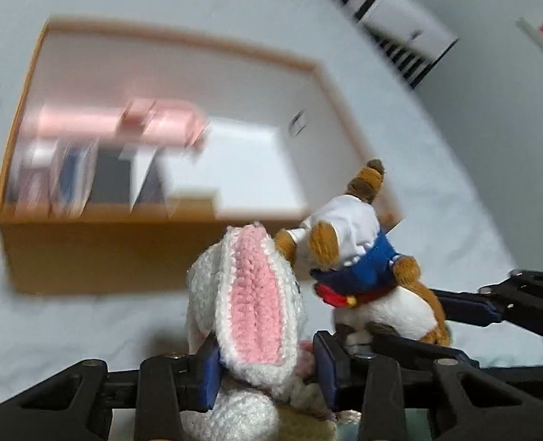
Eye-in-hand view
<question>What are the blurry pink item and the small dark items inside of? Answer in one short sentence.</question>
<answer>They are inside an open cardboard box.</answer>
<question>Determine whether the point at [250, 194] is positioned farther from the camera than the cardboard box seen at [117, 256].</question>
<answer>yes</answer>
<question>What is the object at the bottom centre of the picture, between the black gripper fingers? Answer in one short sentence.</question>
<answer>It is a fuzzy white plush toy with a pink patch.</answer>
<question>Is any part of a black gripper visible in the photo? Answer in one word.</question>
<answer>Yes</answer>
